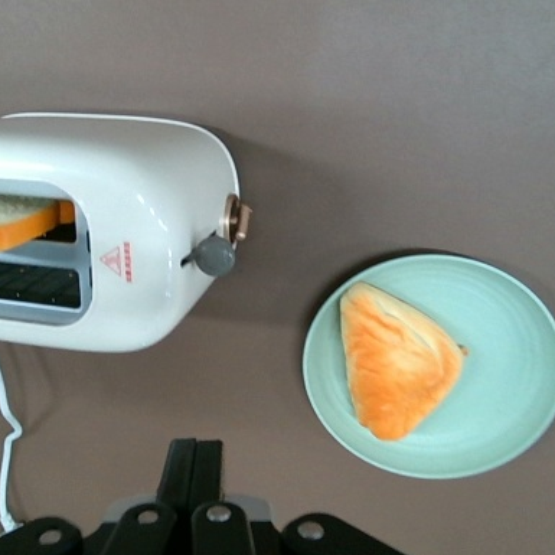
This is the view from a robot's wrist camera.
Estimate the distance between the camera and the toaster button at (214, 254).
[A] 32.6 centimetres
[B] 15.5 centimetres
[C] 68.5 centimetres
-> A
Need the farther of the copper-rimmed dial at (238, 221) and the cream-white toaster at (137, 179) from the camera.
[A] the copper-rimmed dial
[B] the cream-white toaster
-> A
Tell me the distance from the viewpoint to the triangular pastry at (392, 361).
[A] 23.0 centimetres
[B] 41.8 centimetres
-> B
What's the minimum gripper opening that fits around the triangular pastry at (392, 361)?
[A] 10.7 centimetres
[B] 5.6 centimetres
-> A
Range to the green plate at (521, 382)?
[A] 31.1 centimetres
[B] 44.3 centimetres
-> B
